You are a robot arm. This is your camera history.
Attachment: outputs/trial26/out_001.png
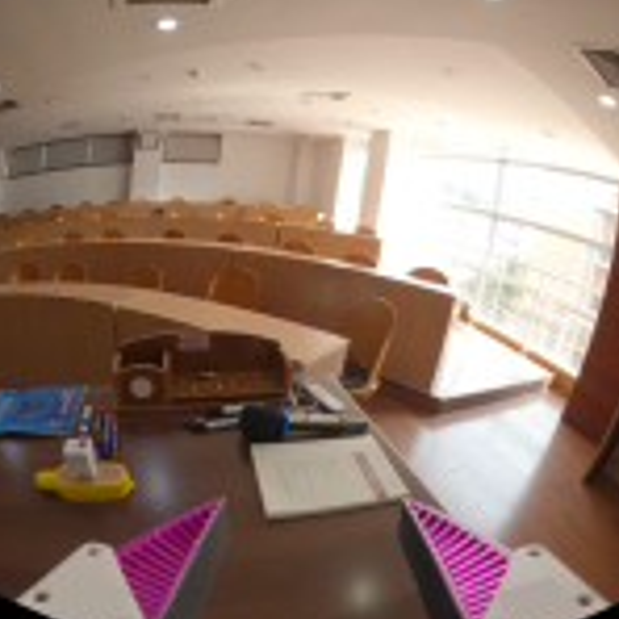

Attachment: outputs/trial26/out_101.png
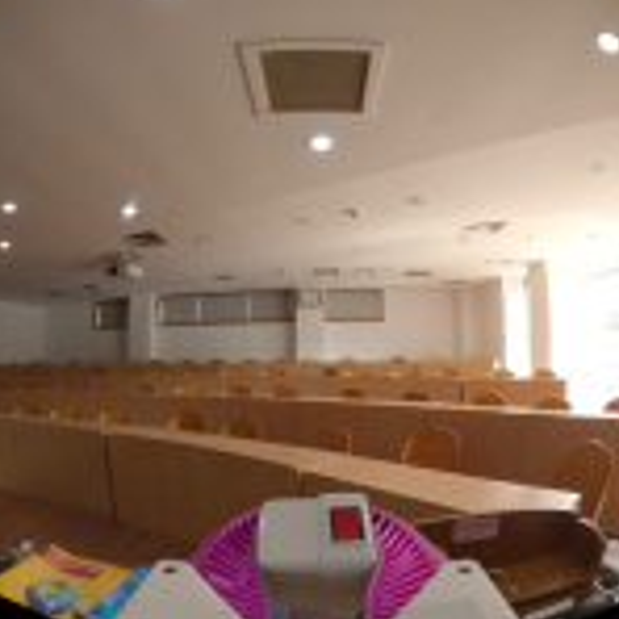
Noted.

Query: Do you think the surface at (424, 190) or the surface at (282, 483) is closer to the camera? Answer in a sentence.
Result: Between the surface at (424, 190) and the surface at (282, 483), the one more in the foreground is the surface at (282, 483).
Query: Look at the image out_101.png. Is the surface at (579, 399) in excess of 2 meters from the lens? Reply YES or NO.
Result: YES
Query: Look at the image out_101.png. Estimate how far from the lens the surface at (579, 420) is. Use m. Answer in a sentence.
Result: The distance between the lens and the surface at (579, 420) is 1.78 meters.
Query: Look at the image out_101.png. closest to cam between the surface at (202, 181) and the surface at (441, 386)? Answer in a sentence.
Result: Comparing the surface at (202, 181) with the surface at (441, 386), the nearer to the camera is the surface at (202, 181).
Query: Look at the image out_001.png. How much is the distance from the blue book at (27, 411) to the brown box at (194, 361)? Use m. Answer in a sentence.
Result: The direct distance between the blue book at (27, 411) and the brown box at (194, 361) works out to 0.44 meters.
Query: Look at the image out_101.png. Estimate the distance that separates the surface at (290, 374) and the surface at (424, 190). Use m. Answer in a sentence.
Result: A string stretched from the surface at (290, 374) to the surface at (424, 190) would measure 3.38 meters.
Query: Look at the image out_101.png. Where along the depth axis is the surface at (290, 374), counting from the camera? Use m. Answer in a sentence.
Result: The surface at (290, 374) has a depth from the camera of 5.14 meters.
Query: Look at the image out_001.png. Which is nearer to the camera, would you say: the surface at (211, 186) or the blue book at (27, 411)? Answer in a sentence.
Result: For the surface at (211, 186) versus the blue book at (27, 411), closer to the camera is the blue book at (27, 411).
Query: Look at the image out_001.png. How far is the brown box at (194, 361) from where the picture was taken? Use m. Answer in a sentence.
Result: The brown box at (194, 361) is at a depth of 0.84 meters.
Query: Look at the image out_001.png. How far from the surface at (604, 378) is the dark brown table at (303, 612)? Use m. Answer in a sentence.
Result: distance from the dark brown table at (303, 612) to the surface at (604, 378) is roughly 3.27 meters
